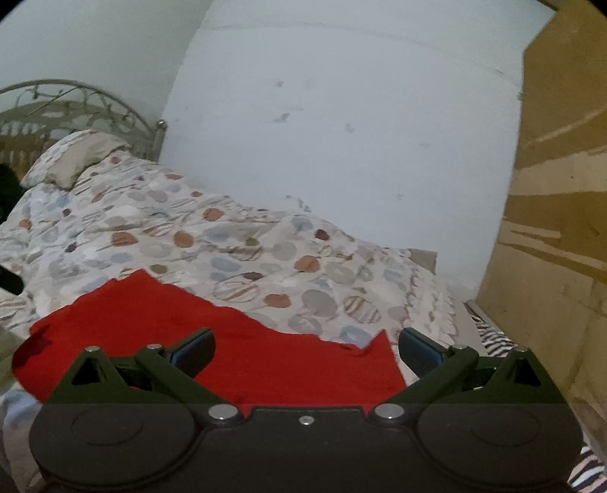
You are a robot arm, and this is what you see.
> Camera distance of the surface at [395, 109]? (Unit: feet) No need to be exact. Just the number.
4
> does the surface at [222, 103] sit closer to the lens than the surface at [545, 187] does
No.
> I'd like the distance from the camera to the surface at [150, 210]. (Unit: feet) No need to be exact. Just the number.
2
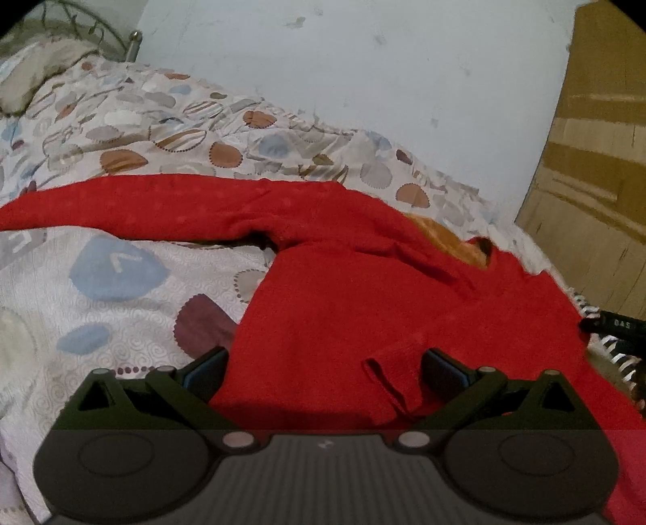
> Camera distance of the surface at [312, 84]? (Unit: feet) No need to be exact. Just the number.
4
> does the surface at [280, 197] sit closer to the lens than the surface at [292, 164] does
Yes.
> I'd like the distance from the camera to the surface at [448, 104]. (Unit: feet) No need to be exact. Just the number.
4
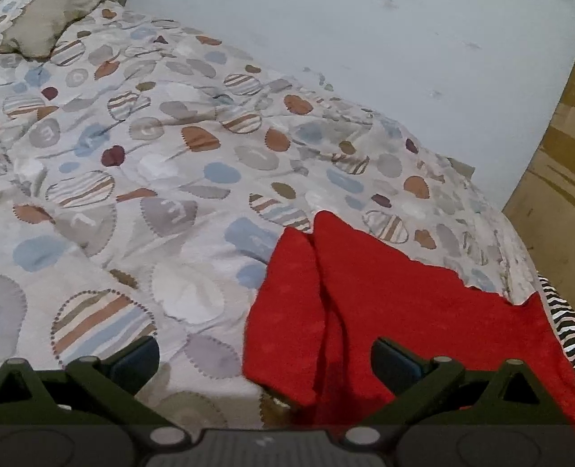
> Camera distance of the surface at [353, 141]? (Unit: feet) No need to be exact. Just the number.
2
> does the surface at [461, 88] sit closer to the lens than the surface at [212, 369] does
No.
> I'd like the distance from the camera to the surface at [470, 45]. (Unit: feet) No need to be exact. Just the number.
4
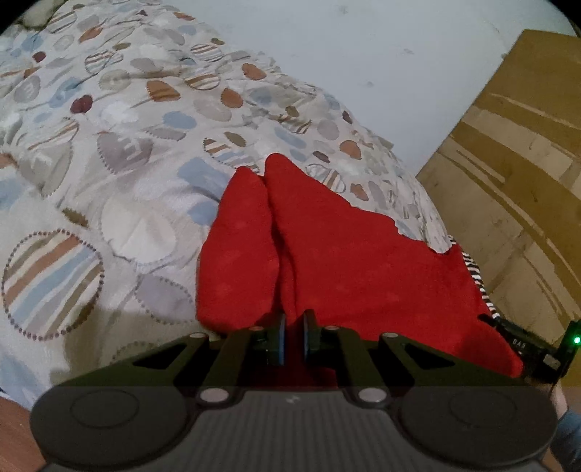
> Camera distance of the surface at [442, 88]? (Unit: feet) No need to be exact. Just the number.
4
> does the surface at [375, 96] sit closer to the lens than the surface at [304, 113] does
No.
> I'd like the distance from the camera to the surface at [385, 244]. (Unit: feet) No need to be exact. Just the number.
1
